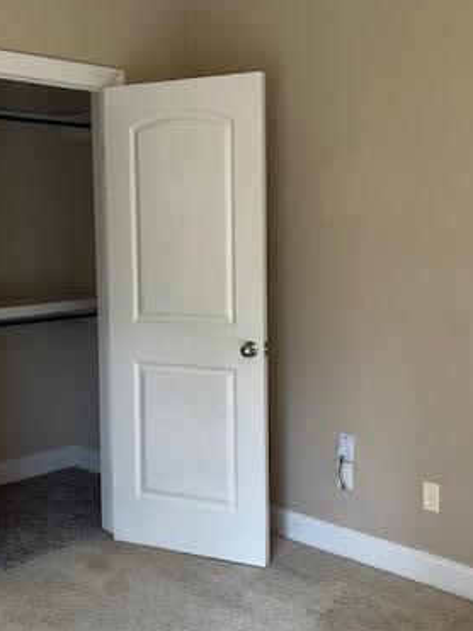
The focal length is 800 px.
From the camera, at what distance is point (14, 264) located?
4.51 m

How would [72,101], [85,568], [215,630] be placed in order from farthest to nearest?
[72,101], [85,568], [215,630]

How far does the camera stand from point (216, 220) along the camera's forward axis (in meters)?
3.20

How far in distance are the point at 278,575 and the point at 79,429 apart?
189cm

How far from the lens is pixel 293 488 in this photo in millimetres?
3563

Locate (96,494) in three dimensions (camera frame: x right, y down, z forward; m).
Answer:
(-0.74, 0.93, 4.20)

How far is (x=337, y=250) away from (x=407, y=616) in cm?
140

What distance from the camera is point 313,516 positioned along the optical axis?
3501mm

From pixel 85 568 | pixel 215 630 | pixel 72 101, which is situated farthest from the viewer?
pixel 72 101

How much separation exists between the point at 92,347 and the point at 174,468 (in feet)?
4.81

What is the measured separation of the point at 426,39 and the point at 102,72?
135cm

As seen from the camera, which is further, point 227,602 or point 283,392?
point 283,392

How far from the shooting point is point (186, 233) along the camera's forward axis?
326 centimetres

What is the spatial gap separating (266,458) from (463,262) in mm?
1097

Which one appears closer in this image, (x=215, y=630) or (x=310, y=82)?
(x=215, y=630)

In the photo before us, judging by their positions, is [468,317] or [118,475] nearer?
[468,317]

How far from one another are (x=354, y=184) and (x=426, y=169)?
32cm

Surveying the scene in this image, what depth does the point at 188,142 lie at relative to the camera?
3213mm

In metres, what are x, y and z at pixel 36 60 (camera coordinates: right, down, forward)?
(-0.79, -1.01, 3.11)

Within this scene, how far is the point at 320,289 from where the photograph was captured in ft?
11.0

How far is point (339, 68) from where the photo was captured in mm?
3197

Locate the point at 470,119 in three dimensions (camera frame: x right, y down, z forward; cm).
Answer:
(83, -70, 284)

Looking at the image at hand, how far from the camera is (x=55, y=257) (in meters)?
4.70
